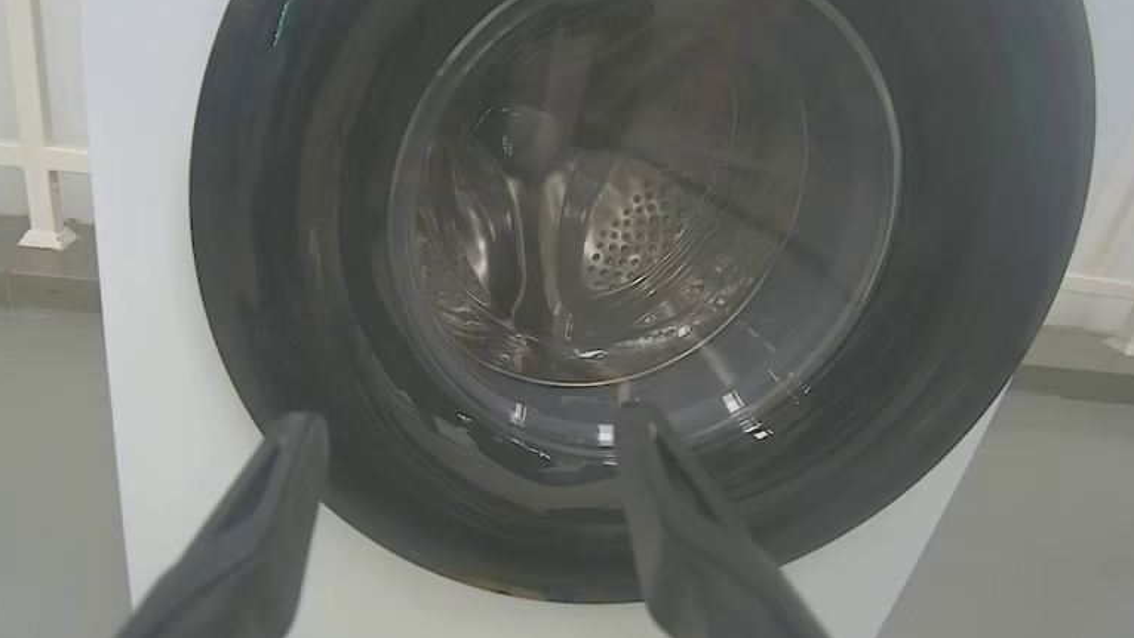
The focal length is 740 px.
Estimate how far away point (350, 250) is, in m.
0.38
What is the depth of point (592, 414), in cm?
47.9
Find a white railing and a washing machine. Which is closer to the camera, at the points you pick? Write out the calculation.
White railing: pixel (58, 162), depth ≈ 103.0 cm
Washing machine: pixel (618, 77), depth ≈ 39.3 cm
Compare the depths: 39.3 < 103.0
Closer to the camera: washing machine
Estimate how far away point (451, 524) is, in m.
0.43
